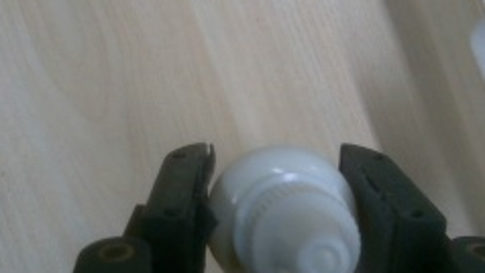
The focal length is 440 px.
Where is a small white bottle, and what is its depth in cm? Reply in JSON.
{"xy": [284, 245], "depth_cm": 7.4}
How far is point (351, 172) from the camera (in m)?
0.096
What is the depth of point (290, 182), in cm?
8.3
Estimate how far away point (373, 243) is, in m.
0.082
